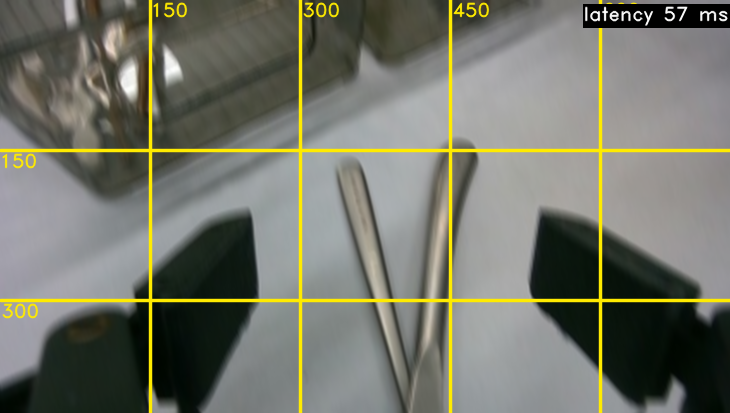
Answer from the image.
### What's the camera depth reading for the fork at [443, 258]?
16.8 cm

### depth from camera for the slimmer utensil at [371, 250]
16.6 cm

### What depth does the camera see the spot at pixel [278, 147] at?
18.9 cm

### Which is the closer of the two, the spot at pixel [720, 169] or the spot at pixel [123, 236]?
the spot at pixel [123, 236]

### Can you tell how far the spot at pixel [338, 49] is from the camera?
18.8 cm

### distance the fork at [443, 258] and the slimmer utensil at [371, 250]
3.3 cm

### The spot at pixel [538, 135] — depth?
20.8 cm

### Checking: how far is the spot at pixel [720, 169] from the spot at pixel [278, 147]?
24.4 cm

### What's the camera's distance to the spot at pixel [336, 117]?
20.2 cm

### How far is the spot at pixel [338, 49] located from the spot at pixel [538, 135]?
11.9 cm

